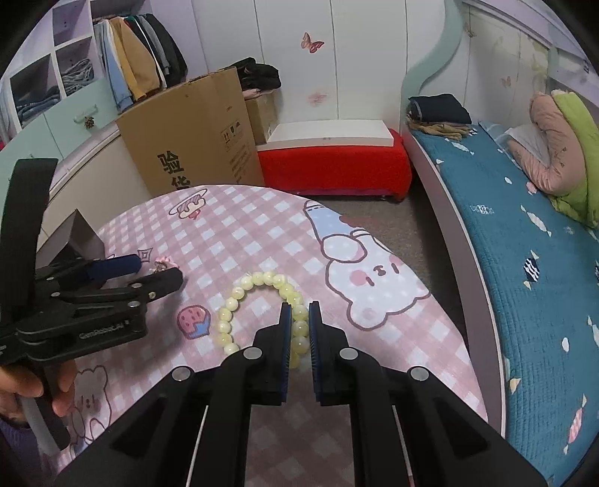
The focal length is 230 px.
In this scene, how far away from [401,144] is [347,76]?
0.490 m

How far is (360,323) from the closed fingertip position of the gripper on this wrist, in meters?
0.038

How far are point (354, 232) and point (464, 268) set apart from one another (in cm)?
57.1

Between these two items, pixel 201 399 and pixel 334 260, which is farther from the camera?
pixel 334 260

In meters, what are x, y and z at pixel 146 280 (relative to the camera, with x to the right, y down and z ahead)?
(-0.105, 0.020, 0.131)

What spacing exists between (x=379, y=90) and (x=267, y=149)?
73.4 centimetres

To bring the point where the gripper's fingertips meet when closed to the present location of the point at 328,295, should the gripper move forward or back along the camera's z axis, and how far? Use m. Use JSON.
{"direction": "forward", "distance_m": 0.024}

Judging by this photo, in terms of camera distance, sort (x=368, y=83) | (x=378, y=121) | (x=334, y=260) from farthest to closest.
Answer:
(x=378, y=121) → (x=368, y=83) → (x=334, y=260)

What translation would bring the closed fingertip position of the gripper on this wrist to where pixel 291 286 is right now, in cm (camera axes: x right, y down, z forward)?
(-0.7, -1.3, 2.1)

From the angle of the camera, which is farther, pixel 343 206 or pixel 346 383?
pixel 343 206

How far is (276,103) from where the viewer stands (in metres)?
1.174

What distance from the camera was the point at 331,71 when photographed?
3.248 ft

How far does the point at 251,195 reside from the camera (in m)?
0.239

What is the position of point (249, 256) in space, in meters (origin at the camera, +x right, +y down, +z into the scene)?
(-0.042, 0.004, 0.185)

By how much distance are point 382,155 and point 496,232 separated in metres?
0.668

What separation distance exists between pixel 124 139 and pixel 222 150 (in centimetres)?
46.0

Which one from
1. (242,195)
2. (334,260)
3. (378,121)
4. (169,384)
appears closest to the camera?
(169,384)

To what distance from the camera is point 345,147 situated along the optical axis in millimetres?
1022

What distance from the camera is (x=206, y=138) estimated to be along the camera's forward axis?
67.2 cm

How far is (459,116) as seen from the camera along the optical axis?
80.5cm

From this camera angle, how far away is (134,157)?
0.731 m

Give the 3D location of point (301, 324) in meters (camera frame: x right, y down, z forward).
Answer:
(0.000, 0.040, 0.123)

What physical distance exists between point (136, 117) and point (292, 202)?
0.823 m

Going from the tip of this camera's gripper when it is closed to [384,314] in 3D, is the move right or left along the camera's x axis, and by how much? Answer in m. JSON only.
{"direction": "right", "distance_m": 0.052}

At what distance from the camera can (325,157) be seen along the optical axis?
1053 millimetres

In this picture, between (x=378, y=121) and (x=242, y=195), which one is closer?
(x=242, y=195)

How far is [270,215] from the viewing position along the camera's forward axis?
0.213 metres
